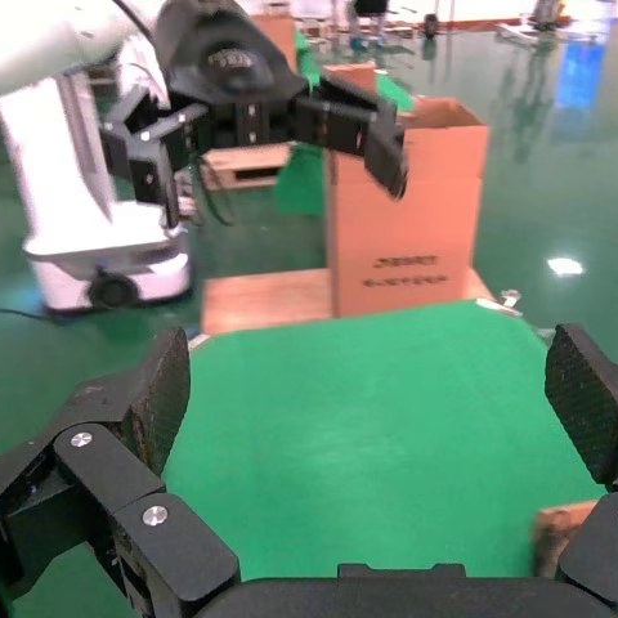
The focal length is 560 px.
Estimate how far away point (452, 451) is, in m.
0.730
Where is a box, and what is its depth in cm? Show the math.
Pixel: (402, 241)
Opposite edges: (327, 207), (478, 207)
Size in pixels = 478 - 327 = 151 px
Actual size ≈ 41.5 cm
Distance from the camera = focal length × actual size / size in pixels = 560 × 41.5 / 151 = 153.9 cm
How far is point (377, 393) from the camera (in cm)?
82.3
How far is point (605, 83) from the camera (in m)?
4.250
